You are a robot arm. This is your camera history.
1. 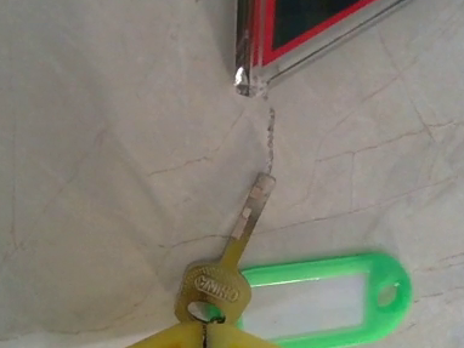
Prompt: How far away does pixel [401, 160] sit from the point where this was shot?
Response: 107 mm.

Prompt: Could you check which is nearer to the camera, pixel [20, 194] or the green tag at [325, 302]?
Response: Pixel [20, 194].

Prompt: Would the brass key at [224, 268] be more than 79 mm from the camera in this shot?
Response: Yes.

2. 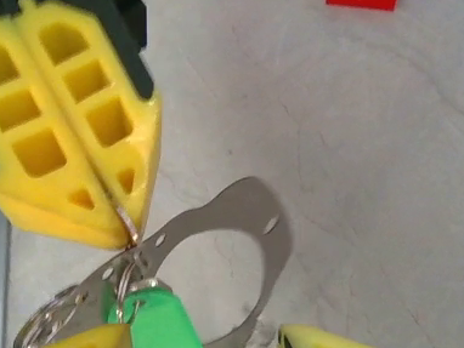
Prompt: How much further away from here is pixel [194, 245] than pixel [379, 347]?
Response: 45 mm.

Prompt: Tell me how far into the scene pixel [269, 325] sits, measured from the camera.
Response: 297 mm.

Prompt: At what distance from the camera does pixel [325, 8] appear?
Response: 466 mm.

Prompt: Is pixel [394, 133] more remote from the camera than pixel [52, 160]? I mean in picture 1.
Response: Yes.

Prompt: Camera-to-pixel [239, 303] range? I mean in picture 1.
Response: 101 mm.

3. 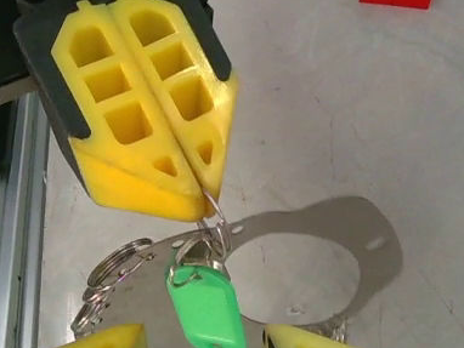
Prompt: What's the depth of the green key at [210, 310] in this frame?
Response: 134 mm.

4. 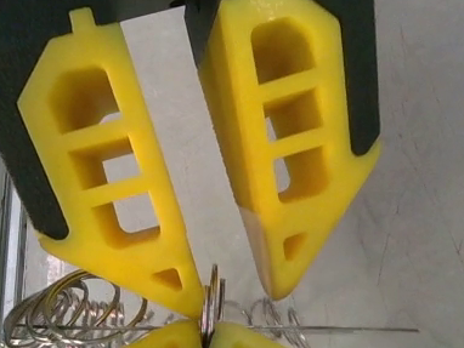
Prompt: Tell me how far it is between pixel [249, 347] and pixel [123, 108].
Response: 46 mm.

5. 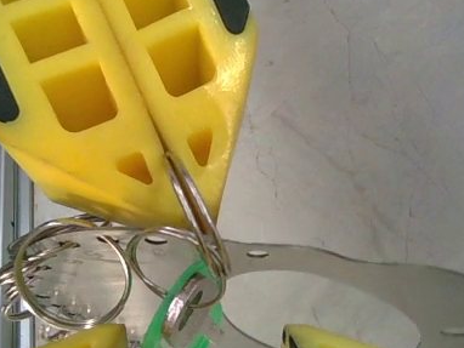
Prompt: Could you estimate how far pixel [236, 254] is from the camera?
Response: 272 mm.

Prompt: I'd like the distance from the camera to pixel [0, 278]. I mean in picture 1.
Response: 88 mm.

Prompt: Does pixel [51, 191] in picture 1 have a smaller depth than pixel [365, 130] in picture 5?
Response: Yes.

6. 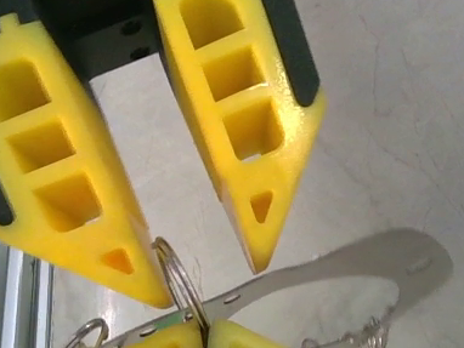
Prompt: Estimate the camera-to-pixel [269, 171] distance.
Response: 97 mm.

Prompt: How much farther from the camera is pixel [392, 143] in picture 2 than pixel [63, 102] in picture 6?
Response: 278 mm.

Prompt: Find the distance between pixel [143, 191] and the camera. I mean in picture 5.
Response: 83 mm.

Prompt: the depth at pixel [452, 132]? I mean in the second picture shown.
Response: 371 mm.

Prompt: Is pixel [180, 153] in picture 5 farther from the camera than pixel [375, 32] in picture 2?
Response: No.

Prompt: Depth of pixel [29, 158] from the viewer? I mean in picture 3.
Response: 390 mm.

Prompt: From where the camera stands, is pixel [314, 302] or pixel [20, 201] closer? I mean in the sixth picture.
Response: Pixel [20, 201].

